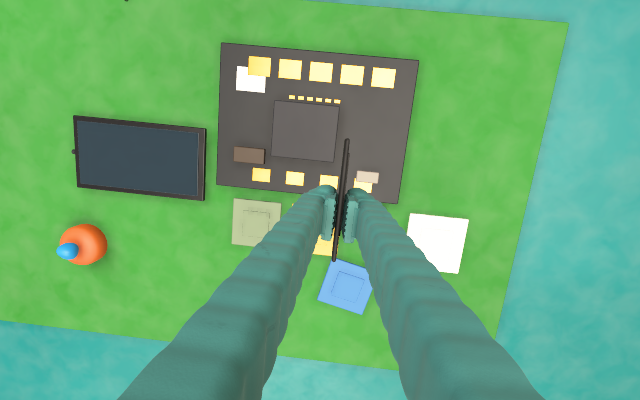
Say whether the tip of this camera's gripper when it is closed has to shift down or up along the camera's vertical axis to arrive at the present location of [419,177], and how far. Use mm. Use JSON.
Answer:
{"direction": "up", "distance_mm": 48}

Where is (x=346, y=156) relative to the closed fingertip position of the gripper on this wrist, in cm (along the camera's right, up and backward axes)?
(0.4, 4.8, 3.8)

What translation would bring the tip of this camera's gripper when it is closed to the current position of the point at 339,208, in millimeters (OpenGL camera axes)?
(-2, 4, 29)

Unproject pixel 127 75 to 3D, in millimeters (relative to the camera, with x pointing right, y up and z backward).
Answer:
(-306, 198, -502)

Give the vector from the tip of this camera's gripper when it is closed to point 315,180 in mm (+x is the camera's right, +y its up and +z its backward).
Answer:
(-26, 43, -207)

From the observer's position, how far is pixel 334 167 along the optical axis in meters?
0.50

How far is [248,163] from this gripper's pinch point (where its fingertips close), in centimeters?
25.8

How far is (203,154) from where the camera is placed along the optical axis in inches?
20.16

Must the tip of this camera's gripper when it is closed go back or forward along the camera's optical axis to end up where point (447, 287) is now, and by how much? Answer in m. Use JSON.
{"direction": "back", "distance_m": 0.178}

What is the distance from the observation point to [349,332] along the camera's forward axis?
1.863 feet

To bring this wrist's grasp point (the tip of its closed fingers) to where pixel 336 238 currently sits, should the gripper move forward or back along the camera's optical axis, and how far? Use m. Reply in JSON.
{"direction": "back", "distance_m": 0.024}

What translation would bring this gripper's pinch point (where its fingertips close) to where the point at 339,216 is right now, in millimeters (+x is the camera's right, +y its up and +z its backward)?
(-2, -3, 28)

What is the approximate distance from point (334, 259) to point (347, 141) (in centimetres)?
10.4

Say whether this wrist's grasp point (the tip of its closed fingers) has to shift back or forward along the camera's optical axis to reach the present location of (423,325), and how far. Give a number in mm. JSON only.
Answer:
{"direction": "back", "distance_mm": 202}

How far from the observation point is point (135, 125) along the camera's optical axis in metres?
0.51

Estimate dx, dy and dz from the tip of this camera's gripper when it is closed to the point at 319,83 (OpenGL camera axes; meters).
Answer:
(-0.019, 0.189, -0.178)

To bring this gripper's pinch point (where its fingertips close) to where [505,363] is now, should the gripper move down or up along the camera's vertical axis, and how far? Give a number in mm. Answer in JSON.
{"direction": "down", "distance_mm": 31}

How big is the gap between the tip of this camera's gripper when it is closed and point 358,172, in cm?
20.5
